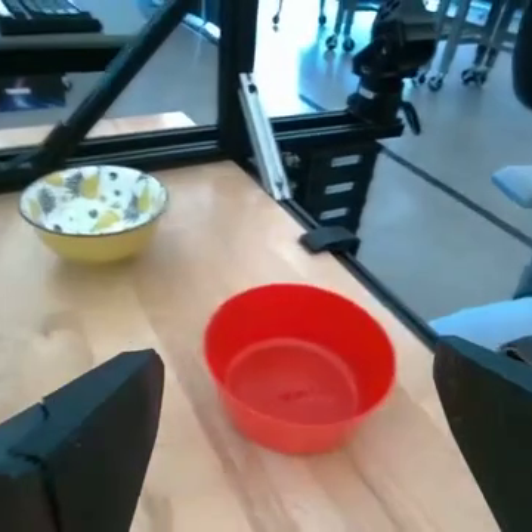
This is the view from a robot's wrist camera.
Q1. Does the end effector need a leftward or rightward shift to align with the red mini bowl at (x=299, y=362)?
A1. right

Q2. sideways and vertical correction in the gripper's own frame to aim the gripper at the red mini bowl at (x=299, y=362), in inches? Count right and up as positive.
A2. 0.9, -4.8

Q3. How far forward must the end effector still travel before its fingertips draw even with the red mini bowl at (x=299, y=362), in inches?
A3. 7.9

